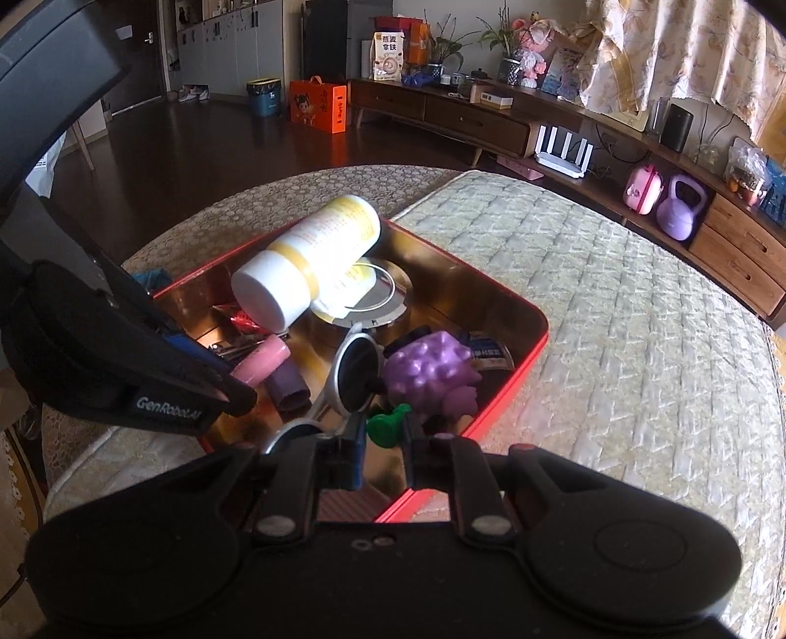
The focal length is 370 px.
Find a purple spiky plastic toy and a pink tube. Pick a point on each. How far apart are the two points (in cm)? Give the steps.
Purple spiky plastic toy: at (430, 376), depth ~ 18.2 cm
Pink tube: at (268, 356), depth ~ 20.1 cm
Offset in the image plane ~ 8.9 cm
Depth offset = 20.1 - 18.2 = 1.9 cm
Total distance = sqrt(offset in the image plane**2 + depth offset**2) = sqrt(8.9**2 + 1.9**2) = 9.1 cm
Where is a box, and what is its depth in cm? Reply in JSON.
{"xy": [318, 105], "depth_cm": 190.2}
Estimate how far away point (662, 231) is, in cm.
115.1
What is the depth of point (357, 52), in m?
1.72
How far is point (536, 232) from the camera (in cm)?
37.9
